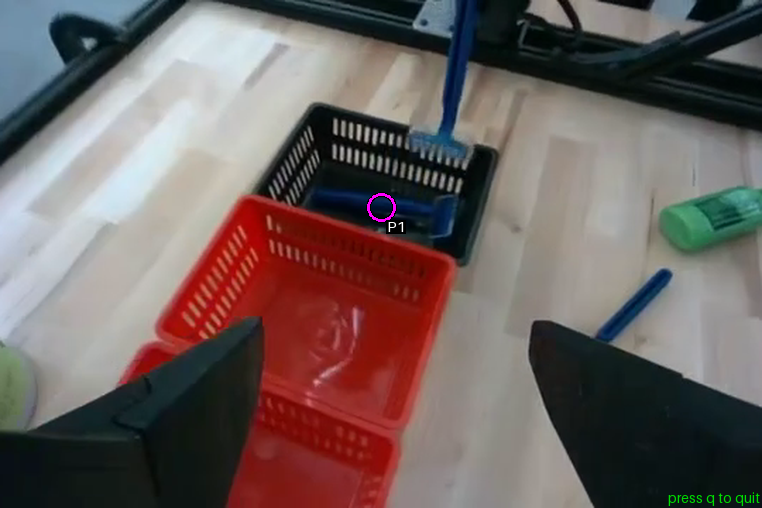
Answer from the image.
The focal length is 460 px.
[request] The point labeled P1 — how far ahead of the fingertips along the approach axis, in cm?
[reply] 26
